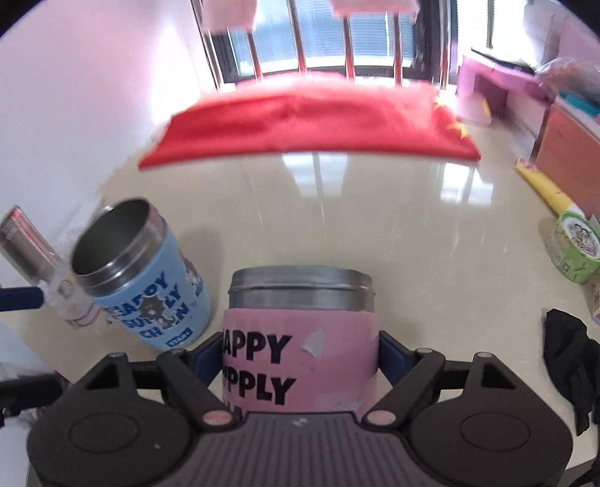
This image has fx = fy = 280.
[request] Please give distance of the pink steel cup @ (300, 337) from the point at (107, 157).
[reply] Around 68.6 centimeters.
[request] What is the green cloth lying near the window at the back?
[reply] The cloth near the back is red, not green.
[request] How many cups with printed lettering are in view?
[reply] There are two cups with printed lettering.
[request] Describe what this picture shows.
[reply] A dark gripper is around a steel-rimmed cup on a shiny pale surface, with another cup to the left, a red cloth towards the back and assorted items along the right side.
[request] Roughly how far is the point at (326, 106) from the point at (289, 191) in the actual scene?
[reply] My estimate is 25.3 centimeters.
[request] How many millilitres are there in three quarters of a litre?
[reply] There are 750 millilitres in three quarters of a litre.
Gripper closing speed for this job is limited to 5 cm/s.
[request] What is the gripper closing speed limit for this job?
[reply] The gripper closing speed limit is 5 cm/s.
